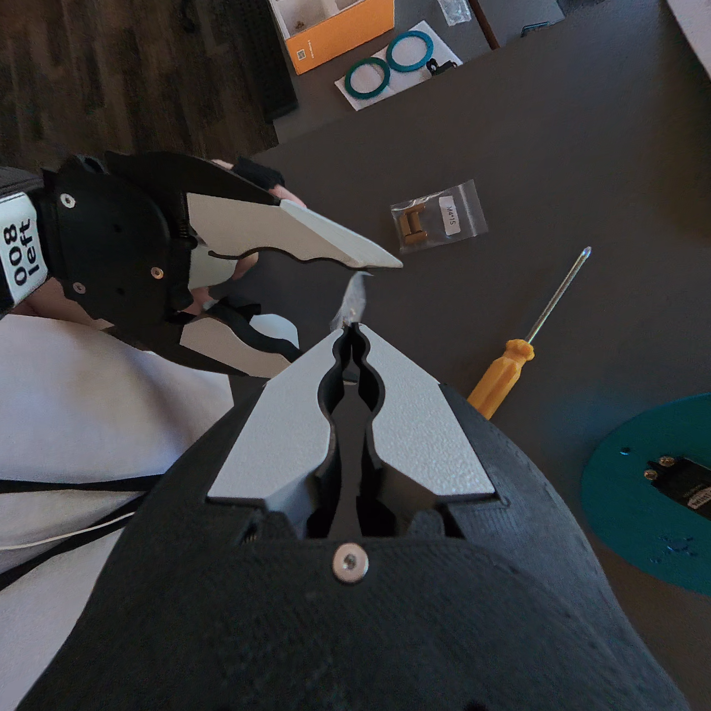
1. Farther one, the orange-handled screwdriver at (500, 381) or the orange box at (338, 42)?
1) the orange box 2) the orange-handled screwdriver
1
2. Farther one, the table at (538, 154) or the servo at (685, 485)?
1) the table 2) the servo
1
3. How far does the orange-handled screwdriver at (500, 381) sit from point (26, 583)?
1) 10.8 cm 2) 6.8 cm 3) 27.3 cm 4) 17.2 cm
3
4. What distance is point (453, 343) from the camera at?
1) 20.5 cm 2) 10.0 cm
1
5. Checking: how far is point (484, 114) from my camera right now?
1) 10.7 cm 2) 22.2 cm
2
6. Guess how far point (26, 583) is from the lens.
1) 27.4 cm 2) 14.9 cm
2
